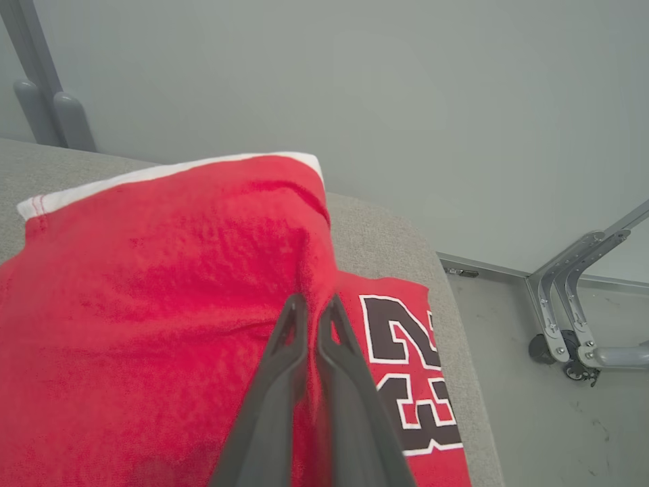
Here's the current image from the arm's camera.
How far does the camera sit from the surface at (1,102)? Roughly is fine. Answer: About 20in.
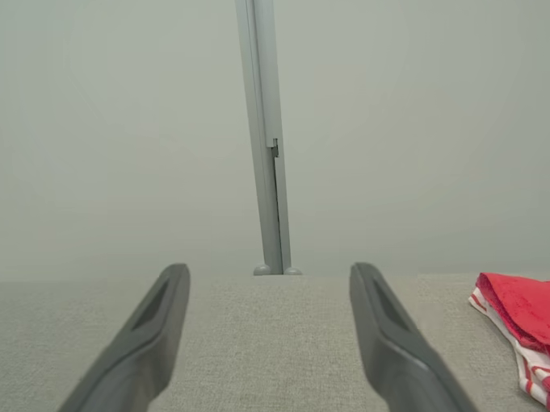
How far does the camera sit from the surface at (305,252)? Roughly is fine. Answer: About 32in.
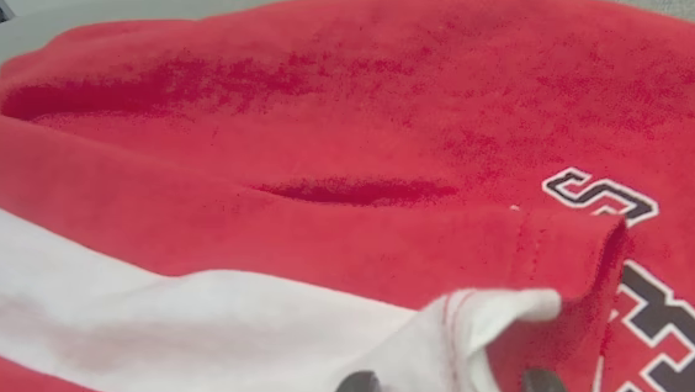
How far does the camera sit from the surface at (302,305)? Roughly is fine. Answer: About 5in.
